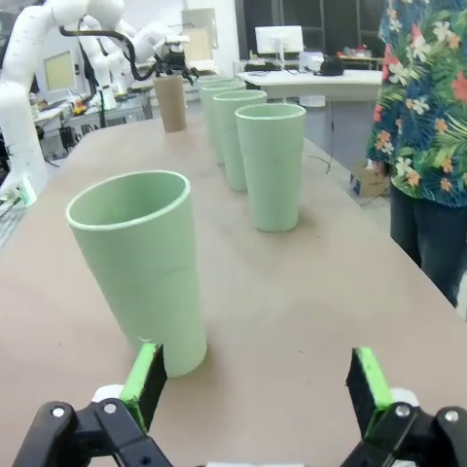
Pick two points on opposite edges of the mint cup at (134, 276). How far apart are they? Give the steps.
True size ≈ 7.4 cm
Opposite edges: (96, 281), (197, 270)
Size in pixels = √((197 − 96)² + (281 − 270)²) = 102 px
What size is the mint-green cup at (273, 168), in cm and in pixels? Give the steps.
True size ≈ 17.8 cm
Opposite edges: (270, 104), (277, 232)
Size in pixels = √((277 − 270)² + (232 − 104)²) = 128 px
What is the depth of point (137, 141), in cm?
95.0
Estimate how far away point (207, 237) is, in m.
0.49
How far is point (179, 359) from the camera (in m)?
0.28
